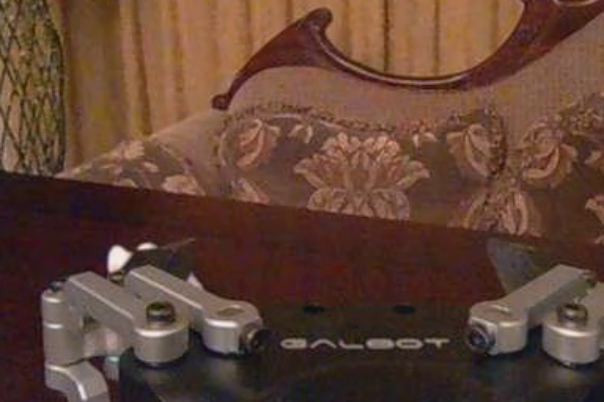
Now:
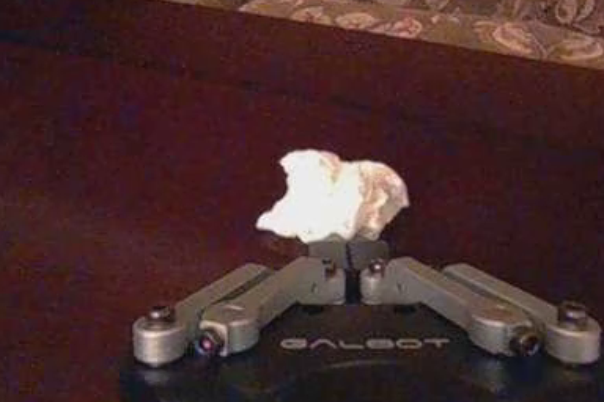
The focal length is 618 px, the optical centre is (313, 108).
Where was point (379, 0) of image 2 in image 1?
hidden
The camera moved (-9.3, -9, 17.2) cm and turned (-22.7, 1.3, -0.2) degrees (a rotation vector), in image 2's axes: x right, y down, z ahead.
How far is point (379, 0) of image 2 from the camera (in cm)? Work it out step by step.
In image 1: hidden, so can't triangulate
Estimated depth ~ 128.1 cm
